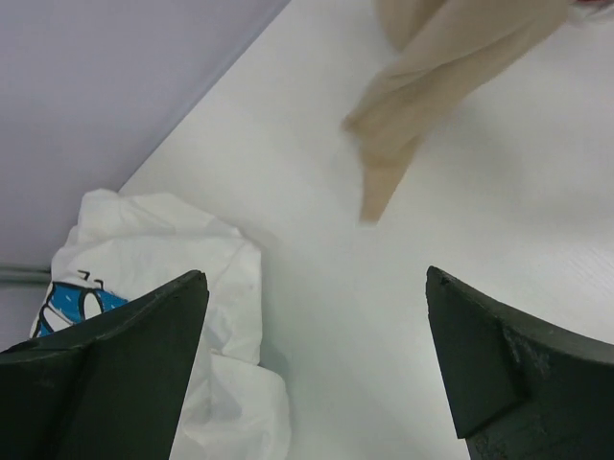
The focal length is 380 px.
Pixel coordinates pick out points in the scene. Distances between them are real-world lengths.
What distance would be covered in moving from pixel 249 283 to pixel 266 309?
0.062 metres

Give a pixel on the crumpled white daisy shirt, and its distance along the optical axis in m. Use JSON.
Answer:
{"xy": [163, 248], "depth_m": 0.506}

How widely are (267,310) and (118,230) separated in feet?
0.885

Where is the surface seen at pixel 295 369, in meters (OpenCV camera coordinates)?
(-0.022, 0.191, 0.514)

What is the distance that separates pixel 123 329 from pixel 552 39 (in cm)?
60.1

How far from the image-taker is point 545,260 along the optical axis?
0.446m

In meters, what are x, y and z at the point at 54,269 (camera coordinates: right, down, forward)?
(-0.403, 0.061, 0.580)

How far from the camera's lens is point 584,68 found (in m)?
0.468

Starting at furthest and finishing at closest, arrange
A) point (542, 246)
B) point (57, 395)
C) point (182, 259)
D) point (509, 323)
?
point (182, 259)
point (542, 246)
point (509, 323)
point (57, 395)

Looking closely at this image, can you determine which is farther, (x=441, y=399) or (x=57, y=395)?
(x=441, y=399)

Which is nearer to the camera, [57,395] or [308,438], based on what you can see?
[57,395]

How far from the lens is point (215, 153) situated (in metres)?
0.610

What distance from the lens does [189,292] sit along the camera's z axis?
128 mm

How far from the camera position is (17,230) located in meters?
0.594

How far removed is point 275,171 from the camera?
0.572 metres

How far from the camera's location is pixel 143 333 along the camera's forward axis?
9.5 cm

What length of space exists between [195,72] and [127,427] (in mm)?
627

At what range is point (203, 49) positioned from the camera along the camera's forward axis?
1.950 ft
